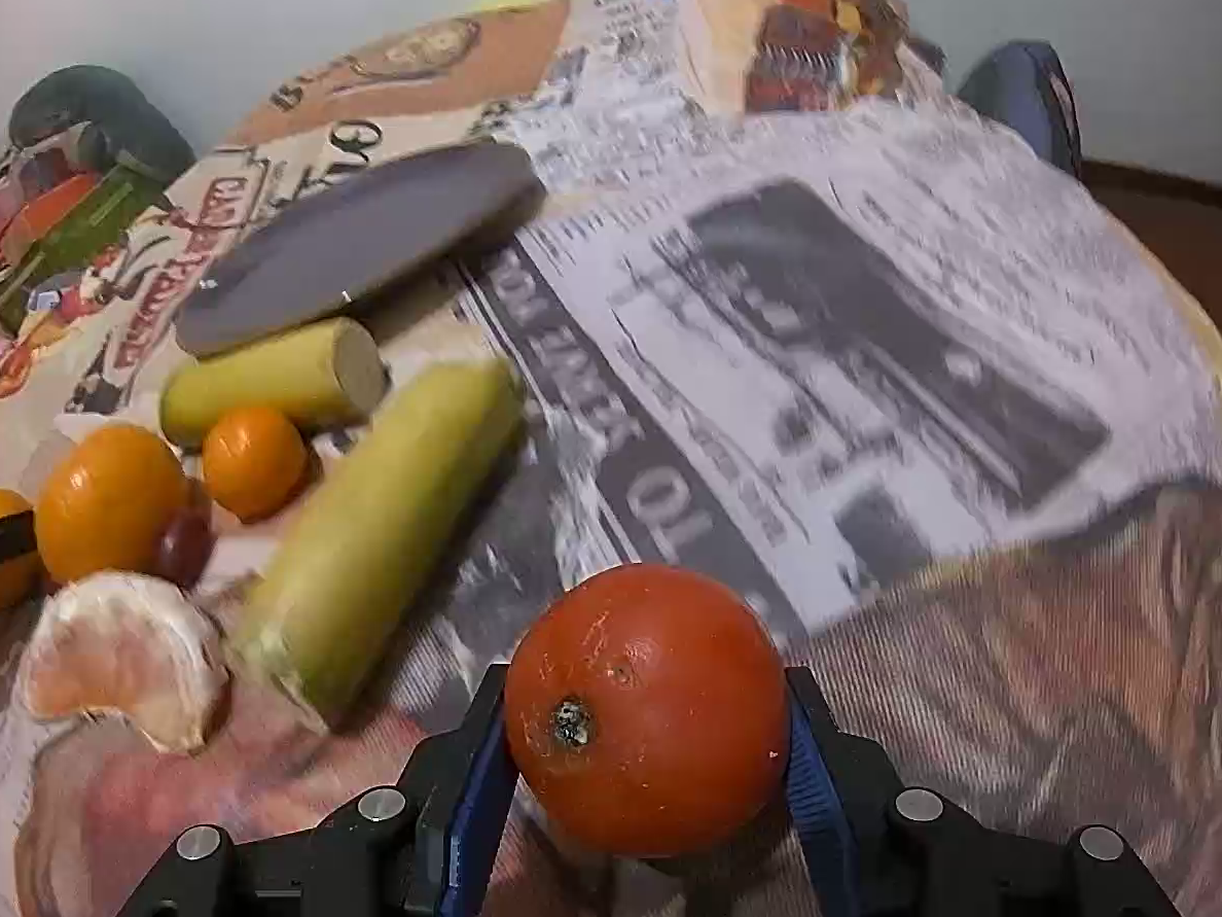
Measured side to side, is the tomato at (648, 691) larger than 6cm? Write 1 for yes and 0 for no. 0
Compute the depth of the tomato at (648, 691) in camera coordinates. Answer in cm. The distance between the lens and the tomato at (648, 691) is 8.7cm.
Where along the depth axis is the peeled pomelo segment at (122, 644), counting from the camera? Answer in cm. Seen from the camera, the peeled pomelo segment at (122, 644) lies at a depth of 13.9cm.
